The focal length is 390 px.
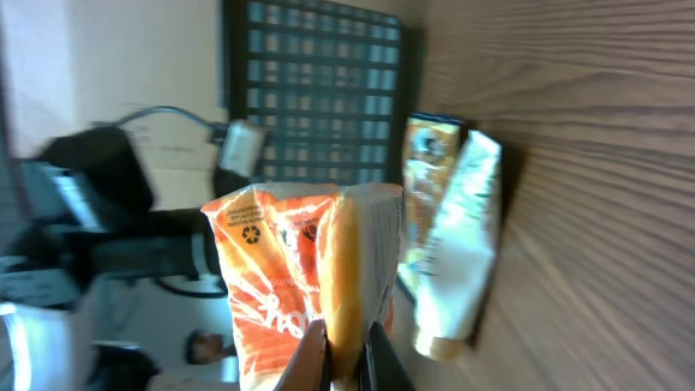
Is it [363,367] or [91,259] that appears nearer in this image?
[363,367]

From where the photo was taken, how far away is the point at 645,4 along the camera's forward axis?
203 millimetres

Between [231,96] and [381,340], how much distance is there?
49.1 centimetres

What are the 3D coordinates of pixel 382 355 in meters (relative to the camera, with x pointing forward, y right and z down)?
(0.074, 0.007, 0.031)

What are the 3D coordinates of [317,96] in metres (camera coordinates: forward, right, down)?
(0.539, -0.041, -0.136)

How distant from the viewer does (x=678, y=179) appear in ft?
0.58

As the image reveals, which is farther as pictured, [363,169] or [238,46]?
[363,169]

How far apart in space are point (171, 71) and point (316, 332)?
0.90 metres

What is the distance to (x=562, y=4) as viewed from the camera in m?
0.27

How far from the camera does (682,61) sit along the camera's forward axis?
181 millimetres

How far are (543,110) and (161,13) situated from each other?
0.81m

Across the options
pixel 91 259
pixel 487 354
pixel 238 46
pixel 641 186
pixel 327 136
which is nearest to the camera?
pixel 641 186

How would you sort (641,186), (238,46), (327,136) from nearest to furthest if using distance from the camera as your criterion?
(641,186), (238,46), (327,136)

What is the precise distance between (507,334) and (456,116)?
23.8cm

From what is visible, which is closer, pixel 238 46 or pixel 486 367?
pixel 486 367

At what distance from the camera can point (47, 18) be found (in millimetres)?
801

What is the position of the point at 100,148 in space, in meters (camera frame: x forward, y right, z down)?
(0.268, -0.172, -0.033)

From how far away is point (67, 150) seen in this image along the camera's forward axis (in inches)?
10.44

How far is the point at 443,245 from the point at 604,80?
0.17 metres

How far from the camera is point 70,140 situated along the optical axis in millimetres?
274

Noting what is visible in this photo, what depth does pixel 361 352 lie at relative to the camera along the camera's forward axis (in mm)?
86

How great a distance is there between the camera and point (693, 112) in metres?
0.17

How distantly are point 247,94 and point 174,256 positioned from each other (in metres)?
0.28
